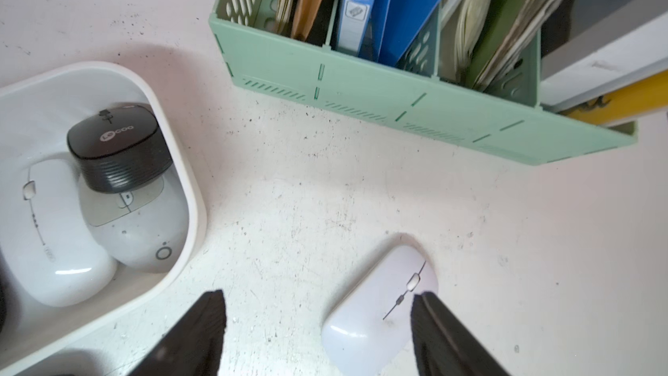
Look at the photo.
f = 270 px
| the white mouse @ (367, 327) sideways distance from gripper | Right by 34 millimetres. |
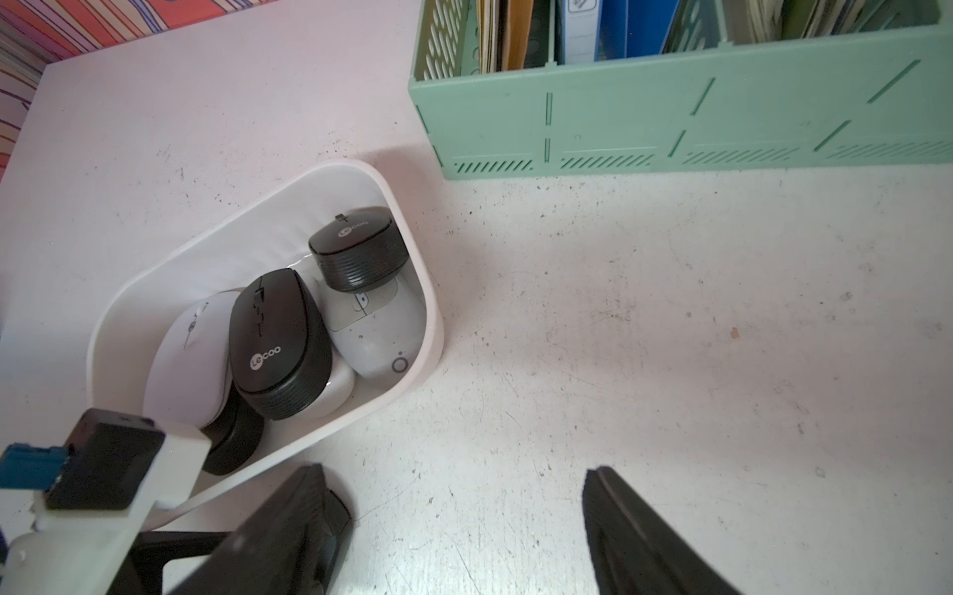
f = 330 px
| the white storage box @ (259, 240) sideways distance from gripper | Left by 162 millimetres. |
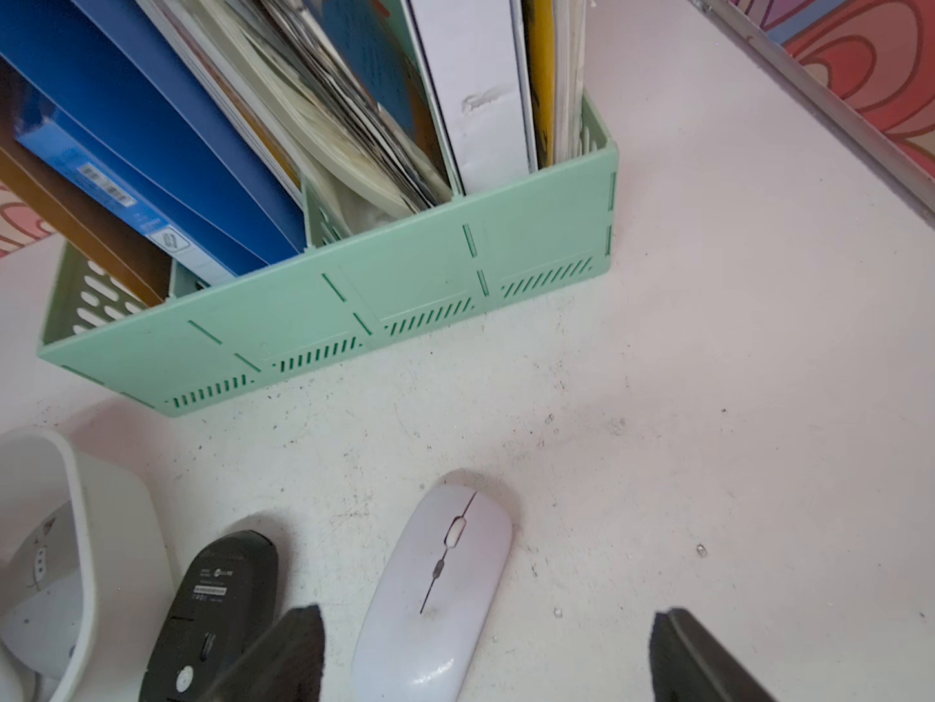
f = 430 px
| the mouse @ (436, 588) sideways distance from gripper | Left by 30 millimetres. |
